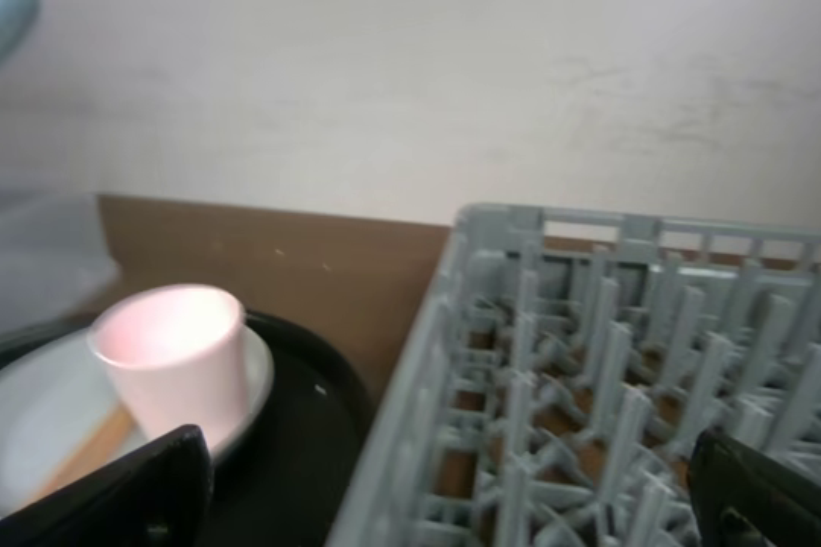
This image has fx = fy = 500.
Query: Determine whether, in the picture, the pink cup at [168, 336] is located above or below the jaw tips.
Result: The pink cup at [168, 336] appears above the jaw tips in the picture.
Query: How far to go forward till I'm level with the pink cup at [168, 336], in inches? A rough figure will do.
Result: 8 in ahead.
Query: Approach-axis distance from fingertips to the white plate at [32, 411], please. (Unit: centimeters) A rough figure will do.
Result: Approximately 19 cm.
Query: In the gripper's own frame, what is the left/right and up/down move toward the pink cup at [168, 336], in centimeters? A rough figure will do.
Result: It's 18 cm left and 10 cm down.
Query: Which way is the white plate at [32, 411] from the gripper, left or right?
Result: The white plate at [32, 411]? left.
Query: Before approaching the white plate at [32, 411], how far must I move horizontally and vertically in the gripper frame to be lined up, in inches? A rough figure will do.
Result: You'd move 11 in left and 6 in down.
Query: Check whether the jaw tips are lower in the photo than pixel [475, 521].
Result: No.
